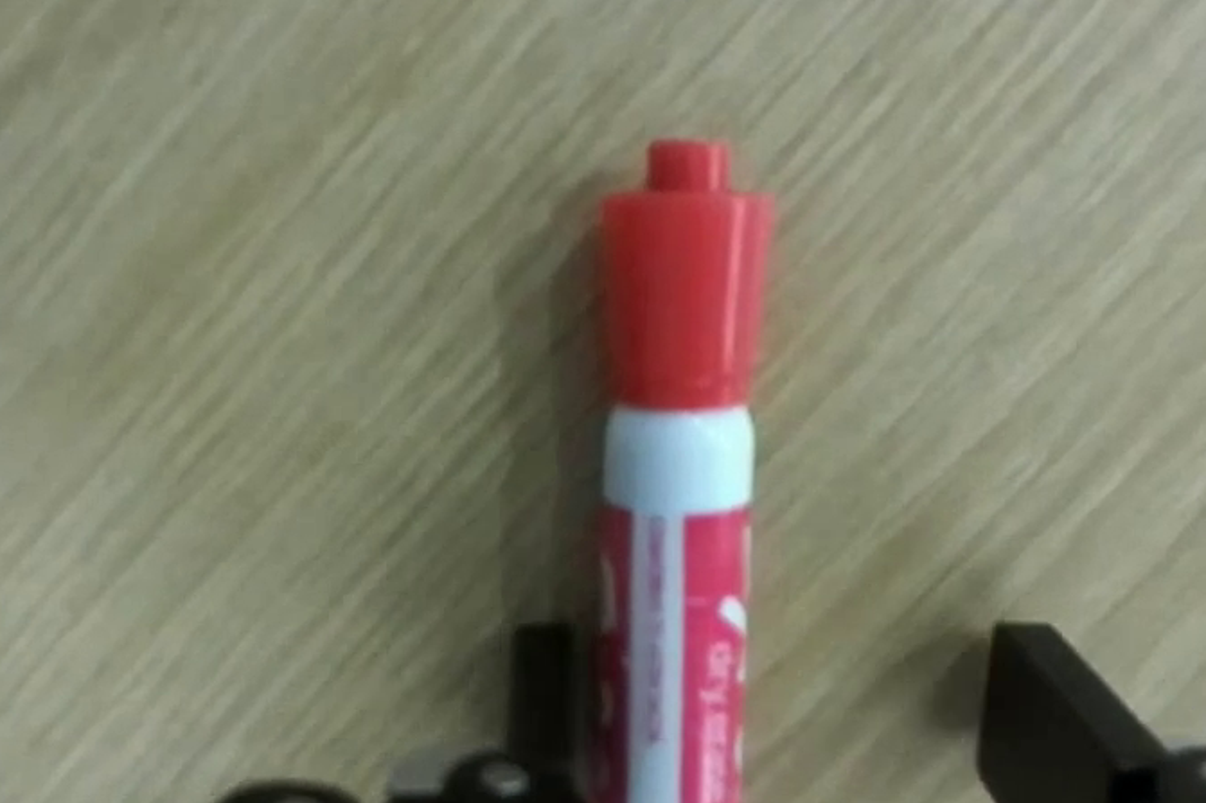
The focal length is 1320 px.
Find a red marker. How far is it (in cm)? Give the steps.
Position in the image: (685, 230)
Edge pixels: (602, 525), (748, 527)
Size in pixels = √((748 − 602)² + (527 − 525)²) = 146 px
Physical size ≈ 1.6 cm
Distance = focal length × physical size ÷ size in pixels = 1320 × 1.6 ÷ 146 = 14.5 cm
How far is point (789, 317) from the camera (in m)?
0.152
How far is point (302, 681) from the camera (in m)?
0.160
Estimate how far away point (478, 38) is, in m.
0.141
